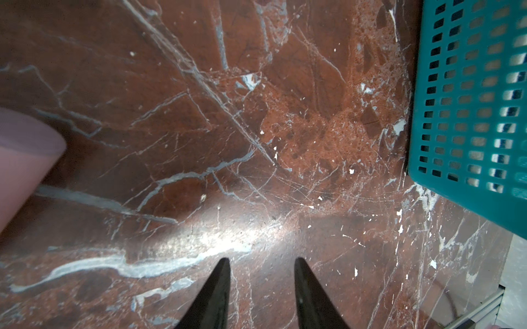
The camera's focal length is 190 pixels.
How far from the camera would you say the teal basket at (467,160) is? Answer in a sentence. -> The teal basket sits about 162 millimetres away.
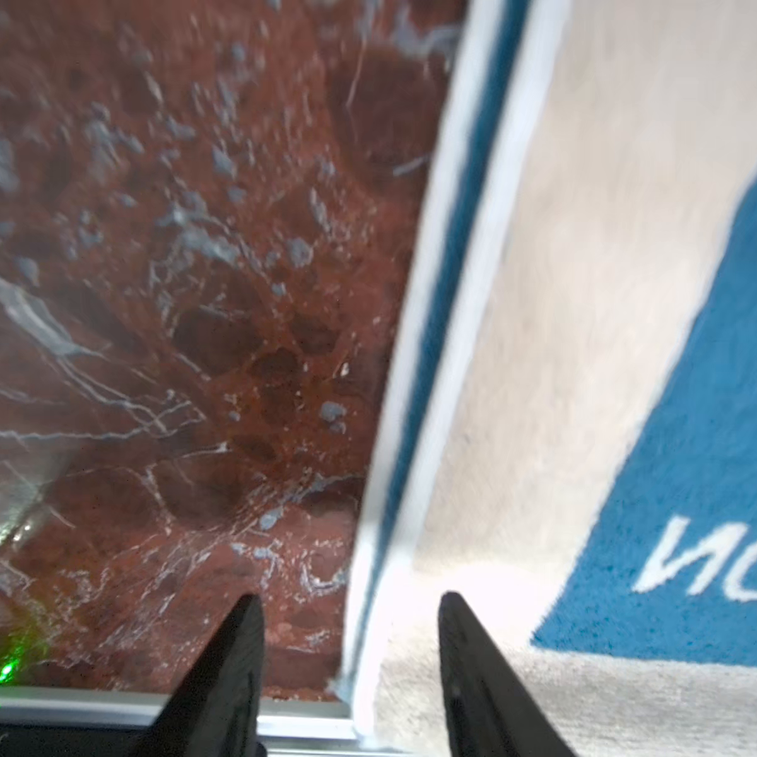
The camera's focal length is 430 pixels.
How far from the camera would you say the towel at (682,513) is? Answer in a sentence. -> The towel sits about 113 millimetres away.
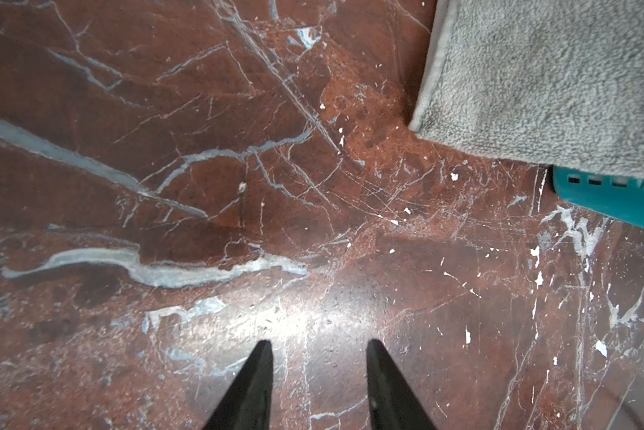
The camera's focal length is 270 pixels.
How far from the camera would you say the grey towel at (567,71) is? Answer in a sentence. -> The grey towel sits about 137 millimetres away.
